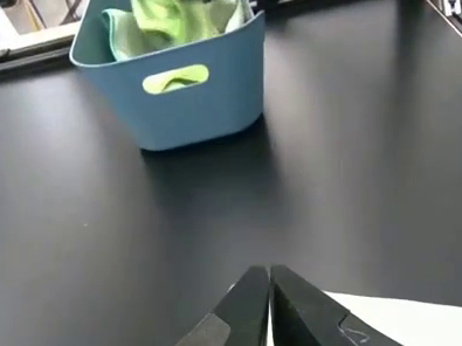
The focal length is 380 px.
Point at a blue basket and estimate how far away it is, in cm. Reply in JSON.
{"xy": [179, 117], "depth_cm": 36.7}
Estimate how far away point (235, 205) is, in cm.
35.2
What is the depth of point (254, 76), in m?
0.351
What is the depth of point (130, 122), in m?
0.376
